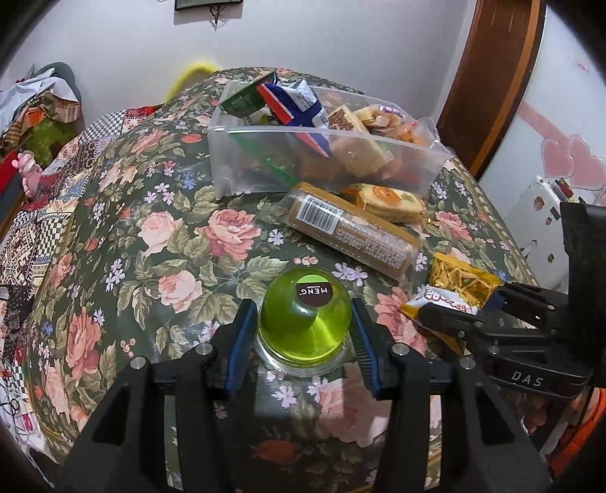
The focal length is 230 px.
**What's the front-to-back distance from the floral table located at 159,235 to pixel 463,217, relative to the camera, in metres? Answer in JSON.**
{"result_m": 0.091}

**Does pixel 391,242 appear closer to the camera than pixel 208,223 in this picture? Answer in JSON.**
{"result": true}

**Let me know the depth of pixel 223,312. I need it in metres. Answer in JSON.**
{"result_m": 0.141}

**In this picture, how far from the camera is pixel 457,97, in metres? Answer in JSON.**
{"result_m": 1.448}

